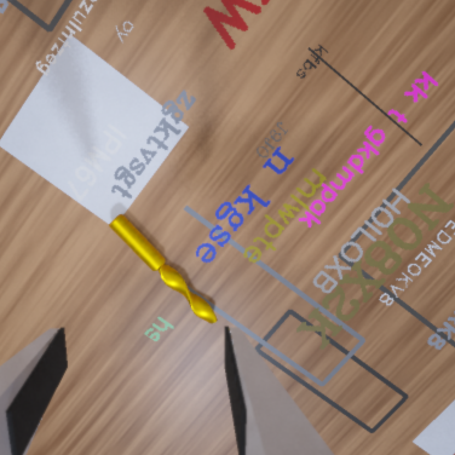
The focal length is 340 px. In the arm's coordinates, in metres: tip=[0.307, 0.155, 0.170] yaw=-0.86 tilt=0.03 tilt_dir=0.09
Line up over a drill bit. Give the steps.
Drill bit: pixel (159, 263)
Going straight down, the gripper lands at: (159, 268)
Offset right in the picture ~ 0.000 m
Offset up in the picture ~ 0.003 m
Picture right, in the arm's axes = (cos(yaw), sin(yaw)) = (cos(-0.86), sin(-0.86)) = (0.652, -0.758)
Picture up, in the arm's axes = (-sin(yaw), cos(yaw)) = (0.758, 0.652)
Move = offset right * picture right + offset up * picture up = 0.000 * (0.652, -0.758) + 0.003 * (0.758, 0.652) = (0.002, 0.002) m
Goal = tip + move = (0.307, 0.155) + (0.002, 0.002) = (0.309, 0.157) m
Length of the move = sqrt(0.002**2 + 0.002**2) = 0.003 m
Lined up before the move (within 0.02 m)? 0.003 < 0.02, so yes
